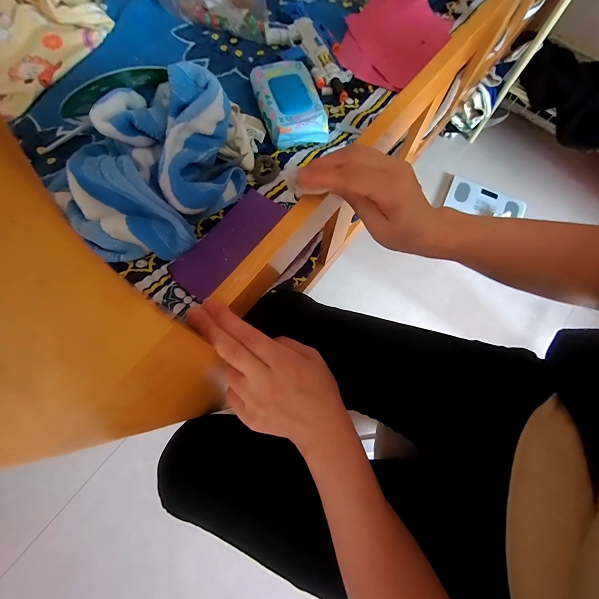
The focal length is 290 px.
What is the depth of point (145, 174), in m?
0.35
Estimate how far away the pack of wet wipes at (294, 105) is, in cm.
54.0
